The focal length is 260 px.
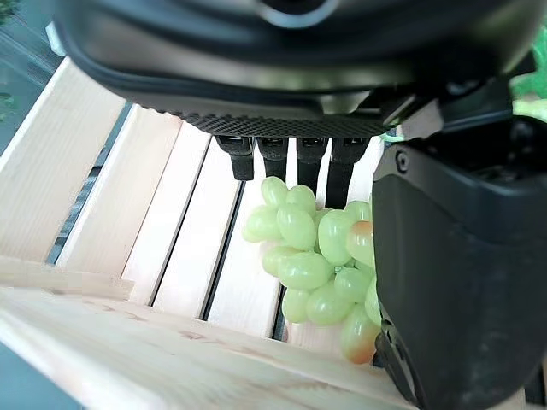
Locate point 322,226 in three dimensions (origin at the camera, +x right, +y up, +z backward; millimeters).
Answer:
(22, -8, -153)

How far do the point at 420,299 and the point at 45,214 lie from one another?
0.969 ft

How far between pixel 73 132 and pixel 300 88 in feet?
0.939

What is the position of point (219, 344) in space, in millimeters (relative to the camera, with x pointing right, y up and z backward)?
(-36, -71, -139)

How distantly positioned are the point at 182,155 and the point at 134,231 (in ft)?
0.345

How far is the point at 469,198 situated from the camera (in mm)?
48

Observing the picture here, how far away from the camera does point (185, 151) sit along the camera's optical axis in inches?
12.59

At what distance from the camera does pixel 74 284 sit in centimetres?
22.3

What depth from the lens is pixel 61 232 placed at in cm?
24.3

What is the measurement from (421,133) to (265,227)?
0.137 meters

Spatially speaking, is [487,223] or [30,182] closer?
[487,223]

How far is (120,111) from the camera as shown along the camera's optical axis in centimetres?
28.0

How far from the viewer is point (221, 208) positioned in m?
0.263

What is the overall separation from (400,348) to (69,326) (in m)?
0.132

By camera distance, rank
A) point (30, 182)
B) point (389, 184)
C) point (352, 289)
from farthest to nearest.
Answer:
point (30, 182) > point (352, 289) > point (389, 184)

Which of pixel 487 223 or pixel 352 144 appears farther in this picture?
pixel 352 144

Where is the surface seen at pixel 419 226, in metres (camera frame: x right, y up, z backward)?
(0.033, -0.004, -0.063)

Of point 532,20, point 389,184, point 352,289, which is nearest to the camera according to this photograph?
point 532,20

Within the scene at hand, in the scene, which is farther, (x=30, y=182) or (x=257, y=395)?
(x=30, y=182)

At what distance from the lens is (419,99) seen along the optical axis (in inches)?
2.24

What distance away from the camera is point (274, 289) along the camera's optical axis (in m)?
0.203

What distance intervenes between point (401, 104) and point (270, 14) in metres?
0.037

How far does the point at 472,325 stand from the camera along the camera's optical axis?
5.6 centimetres
